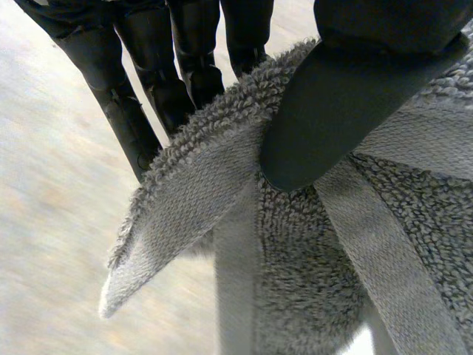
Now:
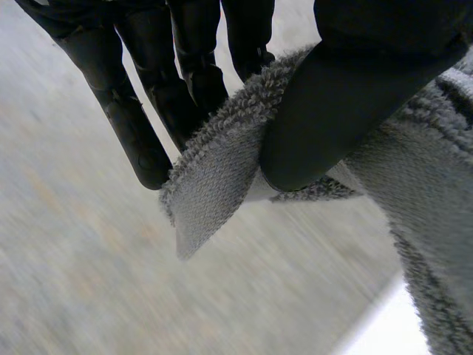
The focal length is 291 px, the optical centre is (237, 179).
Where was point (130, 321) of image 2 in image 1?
[23, 290]
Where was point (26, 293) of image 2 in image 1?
out of view
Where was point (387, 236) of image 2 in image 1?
hidden
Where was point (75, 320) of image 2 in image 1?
out of view
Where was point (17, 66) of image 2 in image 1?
out of view
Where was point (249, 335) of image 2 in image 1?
[159, 306]
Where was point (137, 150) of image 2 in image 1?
on the gripper
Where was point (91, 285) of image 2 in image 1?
out of view
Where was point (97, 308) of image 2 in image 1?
out of view
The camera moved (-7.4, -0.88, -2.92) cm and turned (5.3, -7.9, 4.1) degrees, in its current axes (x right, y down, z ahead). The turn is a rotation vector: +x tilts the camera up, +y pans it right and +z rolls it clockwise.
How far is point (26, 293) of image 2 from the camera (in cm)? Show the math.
In image 1: out of view, so can't triangulate
Depth by eye ≈ 51.5 cm
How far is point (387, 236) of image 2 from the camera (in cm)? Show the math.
In image 1: hidden, so can't triangulate
Depth by eye ≈ 61.4 cm
